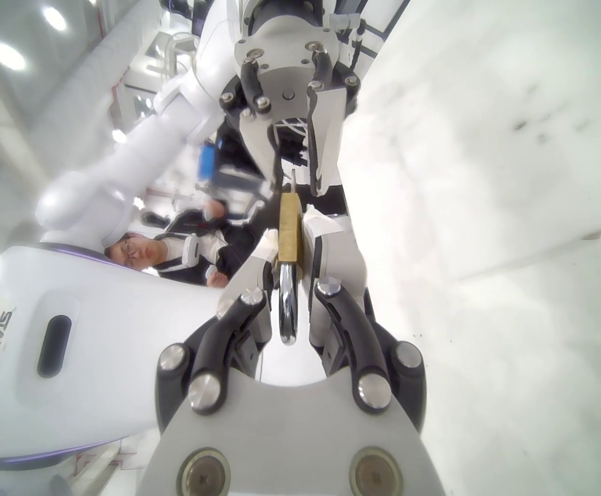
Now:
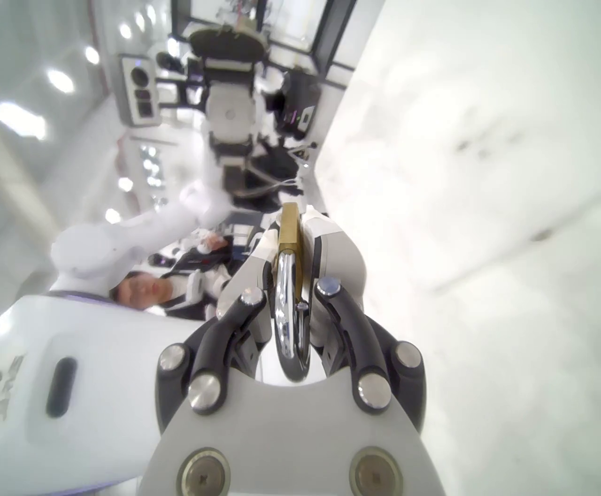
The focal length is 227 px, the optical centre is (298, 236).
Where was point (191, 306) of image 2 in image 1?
[187, 269]
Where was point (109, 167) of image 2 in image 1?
[102, 116]
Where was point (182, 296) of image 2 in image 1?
[178, 258]
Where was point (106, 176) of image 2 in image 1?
[99, 126]
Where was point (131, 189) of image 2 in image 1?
[125, 142]
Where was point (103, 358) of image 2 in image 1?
[99, 318]
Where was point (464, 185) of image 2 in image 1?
[514, 170]
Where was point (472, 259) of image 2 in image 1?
[510, 251]
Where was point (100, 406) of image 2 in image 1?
[96, 368]
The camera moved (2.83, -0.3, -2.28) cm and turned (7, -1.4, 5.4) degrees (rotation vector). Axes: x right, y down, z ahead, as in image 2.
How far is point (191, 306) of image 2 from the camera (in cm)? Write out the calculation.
Same point in image 1: (187, 269)
Lens distortion: small
With the camera's turn undone = (187, 269) rotated by (-7, 1.4, -5.4) degrees = (196, 308)
Parallax in x = 196 - 191 = 5 px, too small to triangulate
Depth ≈ 105.7 cm
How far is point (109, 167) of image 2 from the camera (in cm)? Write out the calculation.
Same point in image 1: (102, 116)
Lens distortion: too large to triangulate
Depth ≈ 402.1 cm
